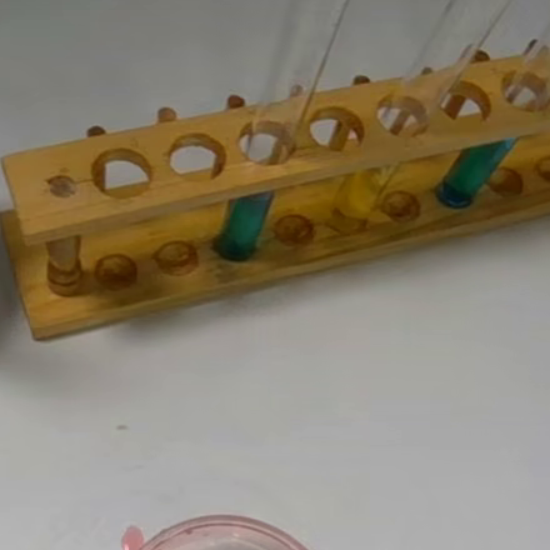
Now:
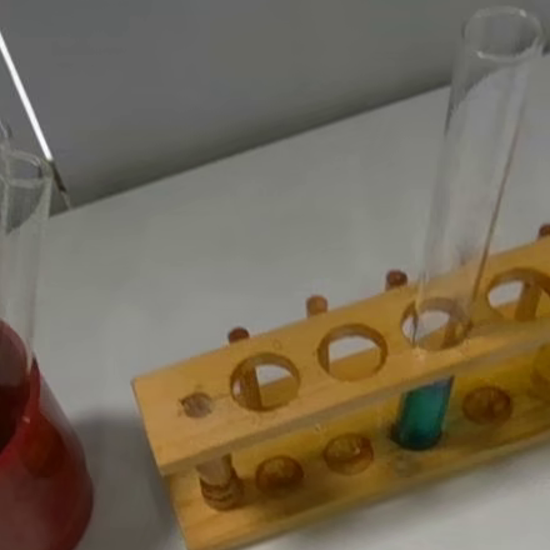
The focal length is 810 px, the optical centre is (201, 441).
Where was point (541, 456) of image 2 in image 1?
[333, 277]
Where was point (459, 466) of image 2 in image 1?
[266, 278]
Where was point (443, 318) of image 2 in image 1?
[272, 140]
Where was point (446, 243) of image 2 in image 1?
[286, 72]
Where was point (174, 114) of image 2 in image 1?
out of view
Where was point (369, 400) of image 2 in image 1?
[208, 200]
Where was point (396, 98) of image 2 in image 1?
out of view
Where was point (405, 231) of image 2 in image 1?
[239, 70]
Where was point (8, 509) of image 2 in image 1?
out of view
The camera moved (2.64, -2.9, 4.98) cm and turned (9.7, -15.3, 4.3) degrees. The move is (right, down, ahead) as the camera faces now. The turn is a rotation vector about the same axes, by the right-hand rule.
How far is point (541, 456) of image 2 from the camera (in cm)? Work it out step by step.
In image 1: (333, 277)
Lens distortion: small
With the camera's turn undone = (333, 277) rotated by (-9.7, 15.3, -4.3) degrees = (557, 391)
Disparity in y = 391 − 456 = -65 px
Pixels from centre = 391 − 441 = -50 px
Depth = (focal length × move down − pixels from centre × move ahead) / disparity = (810 × (-2.9) − (-50) × 4.98) / (-65) = (-2349 − (-249)) / (-65) = -2100 / (-65) = 32.3 cm
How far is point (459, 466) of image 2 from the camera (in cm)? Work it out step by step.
In image 1: (266, 278)
Lens distortion: small
With the camera's turn undone = (266, 278) rotated by (-9.7, 15.3, -4.3) degrees = (483, 400)
Disparity in y = 400 − 466 = -66 px
Pixels from centre = 400 − 441 = -41 px
Depth = (focal length × move down − pixels from centre × move ahead) / disparity = (810 × (-2.9) − (-41) × 4.98) / (-66) = (-2349 − (-204.18)) / (-66) = -2144.82 / (-66) = 32.5 cm
